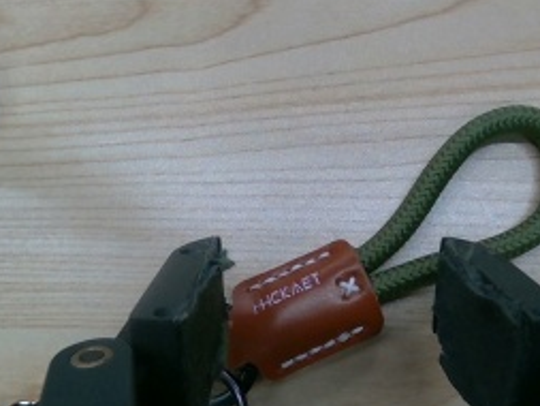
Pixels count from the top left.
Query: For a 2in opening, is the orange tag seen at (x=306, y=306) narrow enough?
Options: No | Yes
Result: Yes
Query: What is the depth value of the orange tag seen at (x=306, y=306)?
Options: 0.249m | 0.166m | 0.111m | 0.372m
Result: 0.111m
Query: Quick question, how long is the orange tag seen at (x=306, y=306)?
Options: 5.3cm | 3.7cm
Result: 3.7cm
